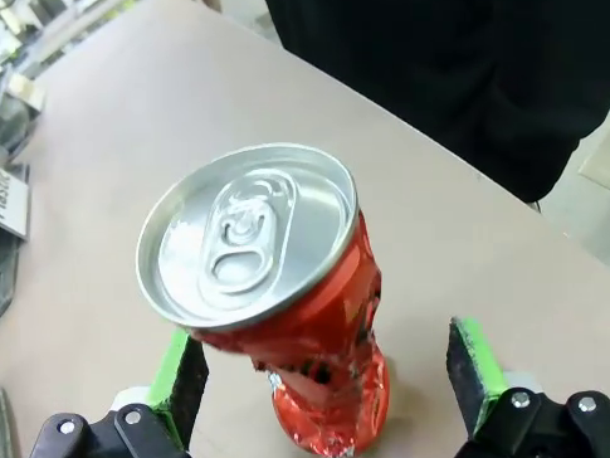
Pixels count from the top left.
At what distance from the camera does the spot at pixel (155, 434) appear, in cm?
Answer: 9.4cm
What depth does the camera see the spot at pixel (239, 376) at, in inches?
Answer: 8.6in
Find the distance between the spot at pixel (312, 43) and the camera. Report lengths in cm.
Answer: 46.6cm
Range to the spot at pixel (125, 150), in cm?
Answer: 42.8cm
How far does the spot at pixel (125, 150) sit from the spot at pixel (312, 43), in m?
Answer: 0.228m
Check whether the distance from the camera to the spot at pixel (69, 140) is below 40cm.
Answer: no
